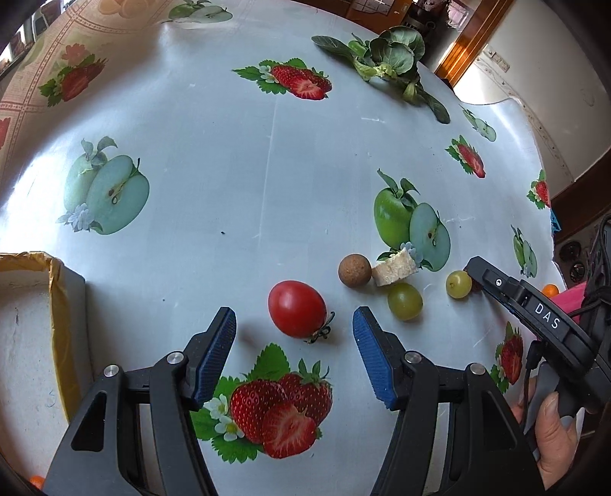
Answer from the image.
Prompt: Which direction, left or right, in the image should the red tomato at (297,309) be carried to place it onto the yellow-green grape at (458,283)?
Response: right

Prompt: Looking from the camera, should the label 'the pale cube at (394,269) is on the left of the red tomato at (297,309)' be rejected?
Response: yes

